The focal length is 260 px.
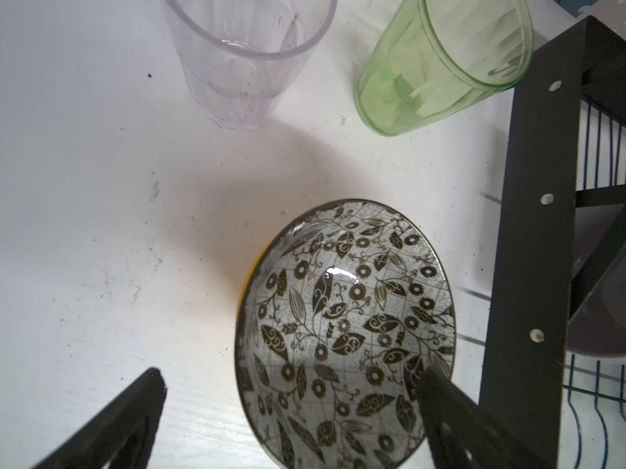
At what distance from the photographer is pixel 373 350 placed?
0.557ft

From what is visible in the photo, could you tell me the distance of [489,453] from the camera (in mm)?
67

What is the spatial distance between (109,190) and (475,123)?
1.079 ft

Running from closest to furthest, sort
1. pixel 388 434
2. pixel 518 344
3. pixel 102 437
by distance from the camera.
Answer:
1. pixel 102 437
2. pixel 388 434
3. pixel 518 344

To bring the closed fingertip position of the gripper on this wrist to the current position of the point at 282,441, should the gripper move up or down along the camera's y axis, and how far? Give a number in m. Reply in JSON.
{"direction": "down", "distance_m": 0.030}

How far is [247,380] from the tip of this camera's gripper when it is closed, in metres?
0.019

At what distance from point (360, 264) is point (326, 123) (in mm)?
116

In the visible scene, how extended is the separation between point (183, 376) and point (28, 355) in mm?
86

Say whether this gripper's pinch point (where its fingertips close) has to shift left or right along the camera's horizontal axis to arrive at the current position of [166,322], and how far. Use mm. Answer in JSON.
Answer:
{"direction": "left", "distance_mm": 86}

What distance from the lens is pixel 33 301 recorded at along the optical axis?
0.460ft

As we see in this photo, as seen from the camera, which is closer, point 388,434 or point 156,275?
point 388,434

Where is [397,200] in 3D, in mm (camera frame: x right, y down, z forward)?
(73, -28, 239)

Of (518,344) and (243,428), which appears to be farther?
(518,344)

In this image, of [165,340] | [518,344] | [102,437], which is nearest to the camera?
[102,437]

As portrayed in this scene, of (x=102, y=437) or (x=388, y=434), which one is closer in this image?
(x=102, y=437)

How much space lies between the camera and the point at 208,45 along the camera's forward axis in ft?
0.345

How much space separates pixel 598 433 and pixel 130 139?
1.629ft

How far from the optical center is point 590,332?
20.8cm

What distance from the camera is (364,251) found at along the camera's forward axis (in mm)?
167

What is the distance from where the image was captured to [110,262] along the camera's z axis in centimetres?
15.6

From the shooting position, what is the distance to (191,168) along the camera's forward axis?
0.584 feet

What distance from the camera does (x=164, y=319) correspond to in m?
0.165

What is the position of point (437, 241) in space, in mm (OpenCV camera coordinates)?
(111, 5, 250)

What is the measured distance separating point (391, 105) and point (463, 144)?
0.119 m

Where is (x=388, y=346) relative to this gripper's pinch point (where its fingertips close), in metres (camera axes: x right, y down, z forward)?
(0.055, 0.015, 0.074)

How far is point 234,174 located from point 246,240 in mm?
46

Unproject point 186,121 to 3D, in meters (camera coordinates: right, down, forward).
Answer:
(-0.091, -0.075, 0.179)
